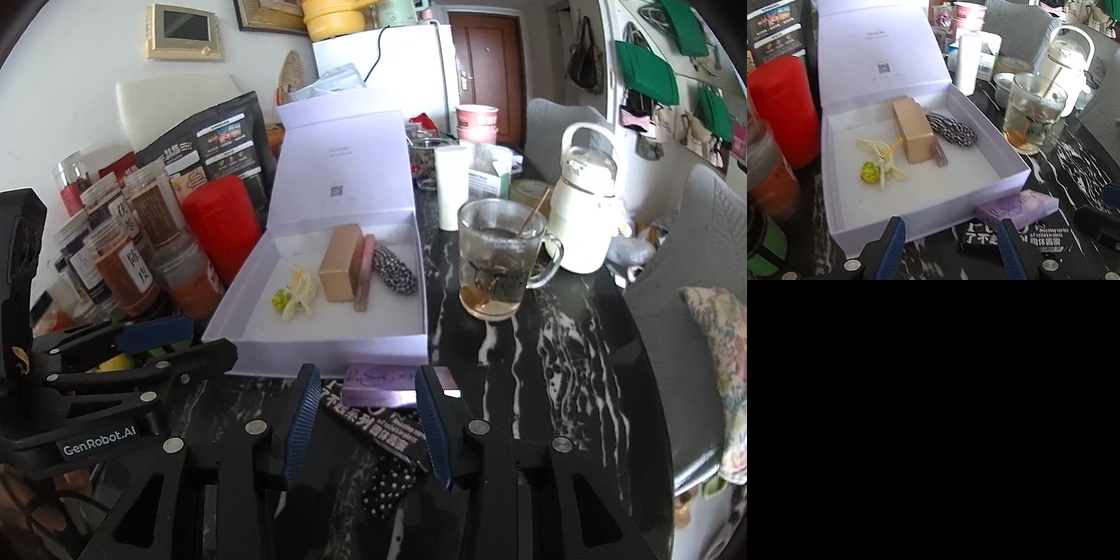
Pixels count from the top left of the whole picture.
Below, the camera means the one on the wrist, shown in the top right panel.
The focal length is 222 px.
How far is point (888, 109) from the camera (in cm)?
35.3
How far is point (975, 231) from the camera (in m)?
0.223
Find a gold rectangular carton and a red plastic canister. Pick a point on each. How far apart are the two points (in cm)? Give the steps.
Gold rectangular carton: pixel (913, 134), depth ≈ 28.0 cm
Red plastic canister: pixel (782, 111), depth ≈ 20.9 cm
Offset across the image ≈ 16.1 cm
Depth offset = 28.0 − 20.9 = 7.1 cm
Total distance = √(offset across the image² + depth offset²) = √(16.1² + 7.1²) = 17.6 cm
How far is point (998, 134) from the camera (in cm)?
28.6
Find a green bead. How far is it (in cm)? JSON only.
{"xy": [870, 173], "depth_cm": 26.0}
